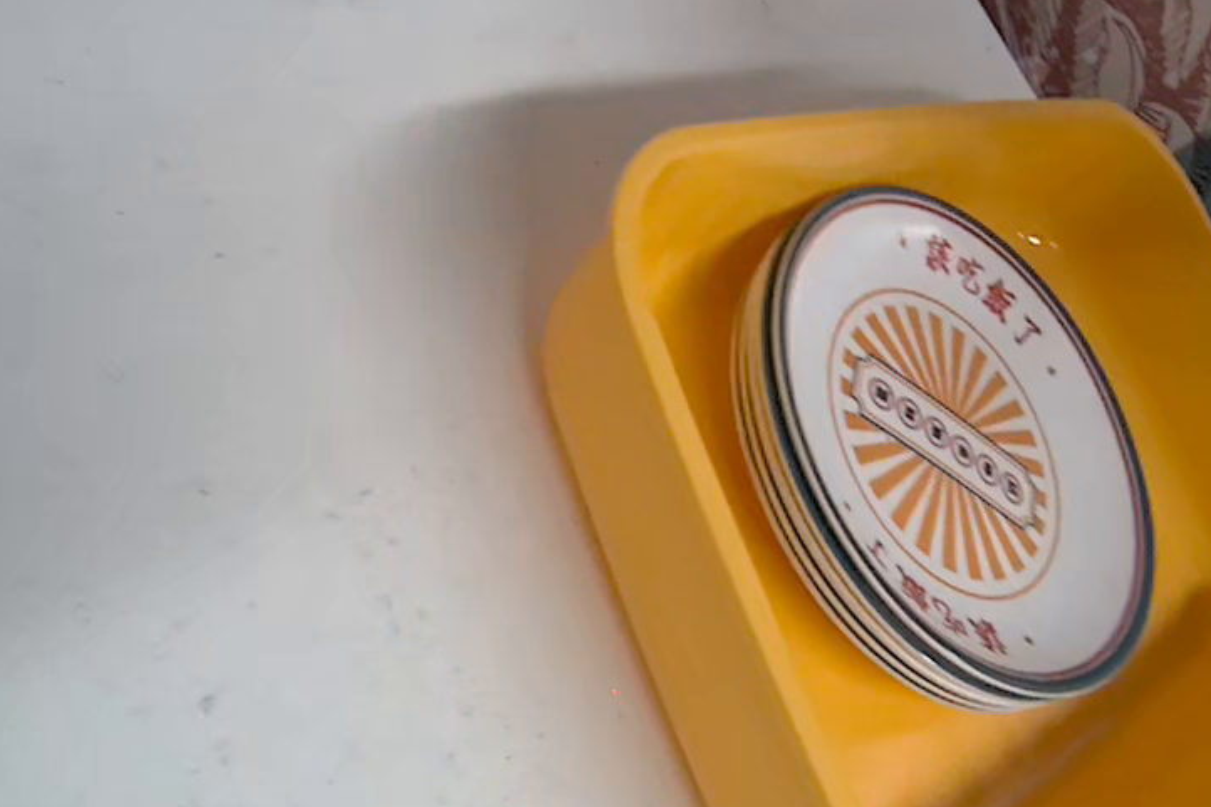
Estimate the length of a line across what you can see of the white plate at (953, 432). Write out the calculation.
Real size ≈ 17.6 cm
Edges: (834, 198), (1080, 690)
Size in the image = √((1080 − 834)² + (690 − 198)²) = 550 px
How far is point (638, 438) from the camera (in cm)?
29.5
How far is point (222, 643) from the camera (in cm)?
27.0
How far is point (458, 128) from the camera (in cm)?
37.4
